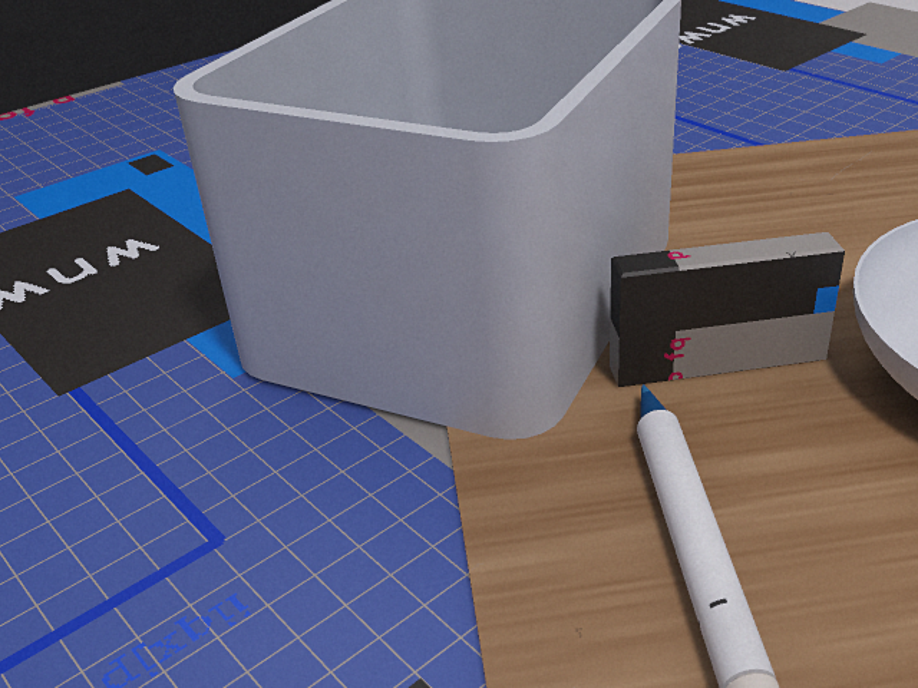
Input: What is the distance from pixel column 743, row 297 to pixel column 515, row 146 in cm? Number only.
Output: 8
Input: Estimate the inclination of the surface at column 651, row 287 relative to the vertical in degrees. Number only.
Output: 0
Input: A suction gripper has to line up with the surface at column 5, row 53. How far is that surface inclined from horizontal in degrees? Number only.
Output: 90
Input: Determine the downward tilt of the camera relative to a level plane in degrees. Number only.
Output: 35
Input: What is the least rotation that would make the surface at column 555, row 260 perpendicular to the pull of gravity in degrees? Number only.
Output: 90
